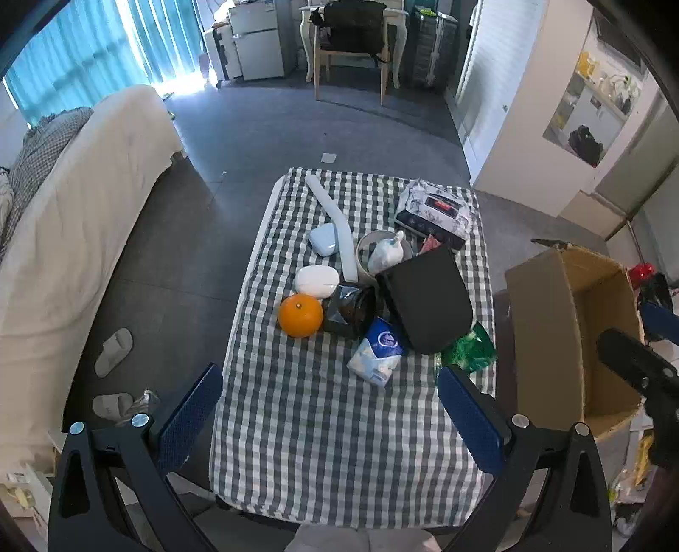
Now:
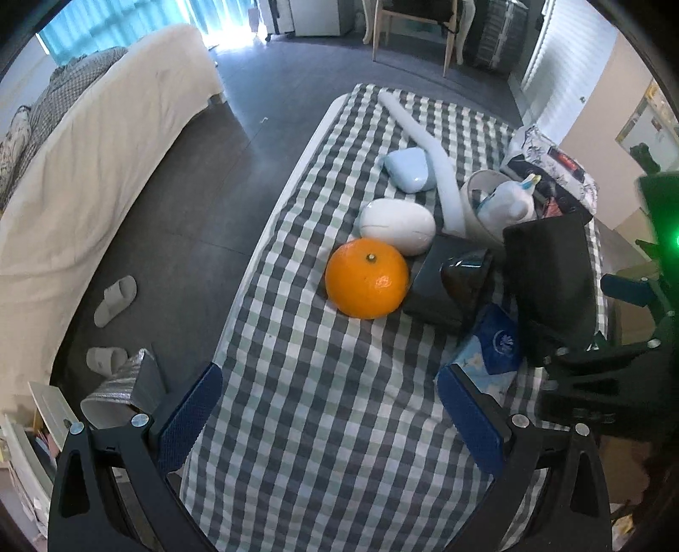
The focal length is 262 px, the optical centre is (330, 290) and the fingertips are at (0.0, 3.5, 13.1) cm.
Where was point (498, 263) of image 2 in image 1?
[380, 292]
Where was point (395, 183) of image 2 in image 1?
[316, 251]
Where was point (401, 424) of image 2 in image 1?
[334, 394]
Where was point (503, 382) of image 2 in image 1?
[390, 362]
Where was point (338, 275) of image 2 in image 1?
[284, 316]
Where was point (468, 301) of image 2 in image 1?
[353, 321]
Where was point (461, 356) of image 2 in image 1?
[357, 350]
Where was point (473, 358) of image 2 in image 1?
[365, 350]
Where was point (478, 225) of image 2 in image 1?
[365, 272]
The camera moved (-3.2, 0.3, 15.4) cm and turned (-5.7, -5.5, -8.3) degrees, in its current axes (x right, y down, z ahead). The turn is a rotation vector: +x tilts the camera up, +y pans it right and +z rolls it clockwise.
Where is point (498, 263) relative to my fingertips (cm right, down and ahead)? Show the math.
Same point in image 1: (380, 292)
Lens distortion: too large to triangulate
Depth ≈ 19.1 cm
Right of the camera ≈ 14.4 cm
Down from the camera ≈ -2.4 cm
Offset = (right, down, depth) - fingertips = (14.4, -2.4, 19.1) - (0.0, 3.5, 13.1) = (14.4, -5.9, 6.0) cm
If I closed now, would that point be between the fingertips? no
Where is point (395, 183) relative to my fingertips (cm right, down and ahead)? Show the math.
Same point in image 1: (316, 251)
Lens distortion: too large to triangulate
Depth ≈ 22.2 cm
Right of the camera ≈ 6.0 cm
Down from the camera ≈ -9.9 cm
Offset = (right, down, depth) - fingertips = (6.0, -9.9, 22.2) - (0.0, 3.5, 13.1) = (6.0, -13.4, 9.1) cm
If I closed now, would that point be between the fingertips? no
